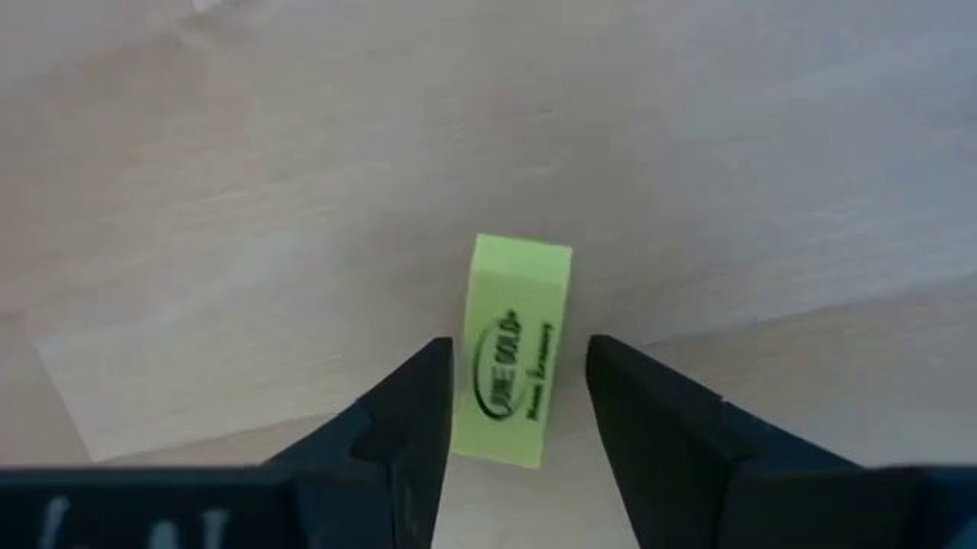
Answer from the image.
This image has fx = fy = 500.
I need the width of the small yellow-green eraser.
Answer: 1.9 cm
Can u tell how long the small yellow-green eraser is
Answer: 4.9 cm
Please report the distance between the lens and the small yellow-green eraser.
Answer: 10.3 cm
